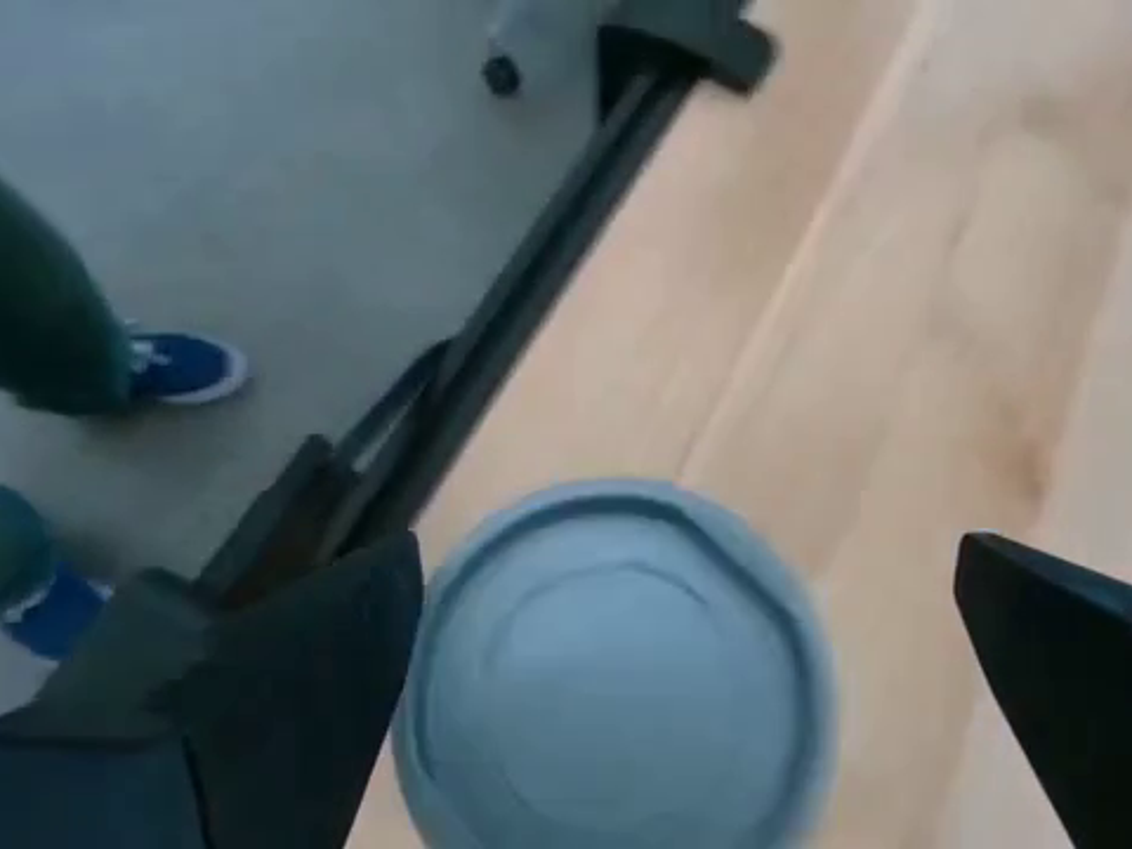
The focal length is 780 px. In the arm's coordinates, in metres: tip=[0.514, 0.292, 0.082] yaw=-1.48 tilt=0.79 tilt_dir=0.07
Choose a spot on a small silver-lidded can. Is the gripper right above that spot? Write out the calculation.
Small silver-lidded can: at (614, 673)
Where the gripper would land: (700, 572)
Offset right in the image ≈ -0.013 m
Offset up in the image ≈ -0.014 m
Image right, in the arm's axes = (cos(yaw), sin(yaw)) = (cos(-1.48), sin(-1.48)) = (0.091, -0.996)
Image up, in the arm's axes = (-sin(yaw), cos(yaw)) = (0.996, 0.091)
Move = offset right × image right + offset up × image up = -0.013 × (0.091, -0.996) + (-0.014) × (0.996, 0.091) = (-0.015, 0.012) m
Target = tip + move = (0.514, 0.292) + (-0.015, 0.012) = (0.499, 0.304) m
Length of the move = √((-0.015)² + 0.012²) = 0.019 m
Lined up (within 0.02 m)? 0.019 < 0.02, so yes
